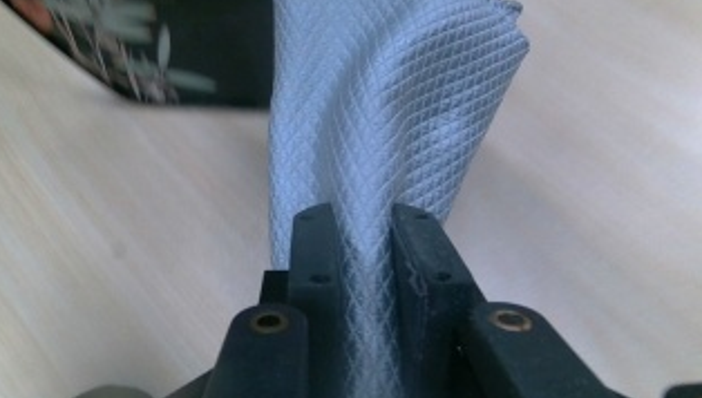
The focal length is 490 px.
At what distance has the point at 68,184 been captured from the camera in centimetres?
19.4

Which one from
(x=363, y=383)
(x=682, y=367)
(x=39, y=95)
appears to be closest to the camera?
(x=363, y=383)

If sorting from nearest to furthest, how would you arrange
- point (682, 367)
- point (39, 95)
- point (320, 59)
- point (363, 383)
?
point (363, 383)
point (320, 59)
point (682, 367)
point (39, 95)

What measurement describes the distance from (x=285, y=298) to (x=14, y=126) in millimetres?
191

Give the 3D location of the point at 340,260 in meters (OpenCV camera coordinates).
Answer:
(-0.002, 0.012, 0.091)

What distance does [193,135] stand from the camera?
20.6 centimetres

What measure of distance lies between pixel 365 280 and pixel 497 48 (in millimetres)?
61

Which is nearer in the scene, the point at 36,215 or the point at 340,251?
the point at 340,251

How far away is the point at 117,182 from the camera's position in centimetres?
19.5

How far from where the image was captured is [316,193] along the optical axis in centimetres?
10.5

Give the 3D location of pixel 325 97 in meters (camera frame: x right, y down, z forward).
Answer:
(-0.006, -0.023, 0.113)

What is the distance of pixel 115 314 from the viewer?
0.173m

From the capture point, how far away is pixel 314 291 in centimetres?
7.3

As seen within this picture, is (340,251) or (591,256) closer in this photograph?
(340,251)

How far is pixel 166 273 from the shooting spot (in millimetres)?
180

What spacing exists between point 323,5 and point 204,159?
0.335ft

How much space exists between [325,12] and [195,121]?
108 millimetres

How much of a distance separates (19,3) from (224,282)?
12.5cm

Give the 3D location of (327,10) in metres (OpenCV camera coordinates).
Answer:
(-0.006, -0.046, 0.120)

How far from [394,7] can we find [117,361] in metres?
0.148

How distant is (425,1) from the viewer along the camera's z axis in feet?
0.345

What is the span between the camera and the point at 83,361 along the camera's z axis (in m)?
0.166

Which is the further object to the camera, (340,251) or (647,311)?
(647,311)
